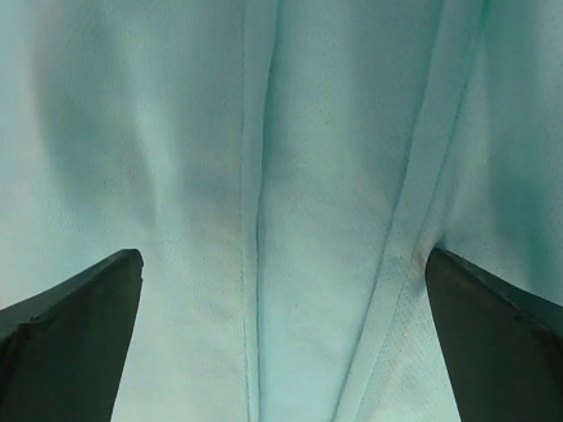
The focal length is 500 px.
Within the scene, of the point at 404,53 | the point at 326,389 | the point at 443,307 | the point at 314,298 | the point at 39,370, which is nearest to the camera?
the point at 39,370

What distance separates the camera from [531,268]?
0.450 feet

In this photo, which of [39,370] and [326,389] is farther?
[326,389]

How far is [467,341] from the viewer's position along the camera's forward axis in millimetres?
121

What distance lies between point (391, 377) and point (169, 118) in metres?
0.11

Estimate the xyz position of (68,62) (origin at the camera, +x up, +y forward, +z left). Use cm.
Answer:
(4.1, 13.8, 5.9)

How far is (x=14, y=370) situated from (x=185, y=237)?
7.8 cm

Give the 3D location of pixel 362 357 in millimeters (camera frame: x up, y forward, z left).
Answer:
(-48, 166, -27)

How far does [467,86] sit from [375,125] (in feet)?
0.08

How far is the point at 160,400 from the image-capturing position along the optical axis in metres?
0.21

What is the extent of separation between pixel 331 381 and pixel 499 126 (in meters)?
0.10

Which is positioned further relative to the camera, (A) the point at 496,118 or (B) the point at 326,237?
(B) the point at 326,237

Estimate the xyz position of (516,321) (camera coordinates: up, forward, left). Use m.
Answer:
(-0.021, 0.095, -0.045)

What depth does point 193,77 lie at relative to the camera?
13.1cm

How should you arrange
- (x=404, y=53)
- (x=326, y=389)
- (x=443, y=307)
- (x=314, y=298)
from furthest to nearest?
(x=326, y=389) > (x=314, y=298) > (x=443, y=307) > (x=404, y=53)

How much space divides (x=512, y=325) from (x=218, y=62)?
90 millimetres

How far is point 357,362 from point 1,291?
14.2 centimetres

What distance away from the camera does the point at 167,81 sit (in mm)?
133

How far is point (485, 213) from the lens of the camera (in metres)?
0.13

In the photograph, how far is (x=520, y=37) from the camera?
0.355 ft

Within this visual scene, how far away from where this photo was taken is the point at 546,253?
13.3cm

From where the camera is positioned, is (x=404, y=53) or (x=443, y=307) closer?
(x=404, y=53)

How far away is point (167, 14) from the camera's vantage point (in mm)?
124
